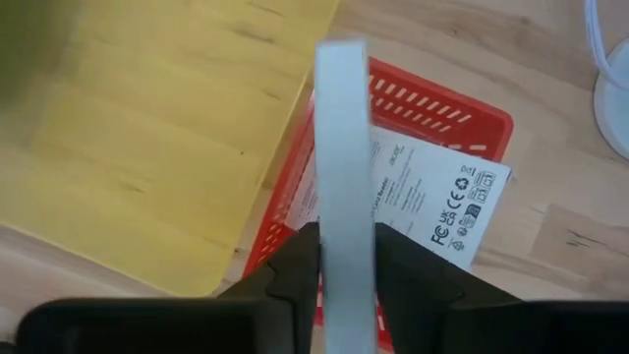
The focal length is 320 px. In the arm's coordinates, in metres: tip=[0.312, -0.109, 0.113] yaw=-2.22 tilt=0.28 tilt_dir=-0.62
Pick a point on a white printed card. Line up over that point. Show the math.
White printed card: pixel (432, 198)
Spot straight below the gripper: (346, 233)
Error right in the image ≈ 0.055 m
Error up in the image ≈ 0.003 m
Image right, in the arm's axes = (cos(yaw), sin(yaw)) = (cos(-2.22), sin(-2.22)) = (-0.605, -0.797)
Image up, in the arm's axes = (-sin(yaw), cos(yaw)) = (0.797, -0.605)
Move = error right × image right + error up × image up = 0.055 × (-0.605, -0.797) + 0.003 × (0.797, -0.605) = (-0.031, -0.046) m
Goal = tip + move = (0.312, -0.109) + (-0.031, -0.046) = (0.281, -0.155) m
Length of the move = √((-0.031)² + (-0.046)²) = 0.055 m
Already lined up (within 0.02 m)? 0.055 ≥ 0.02, so no
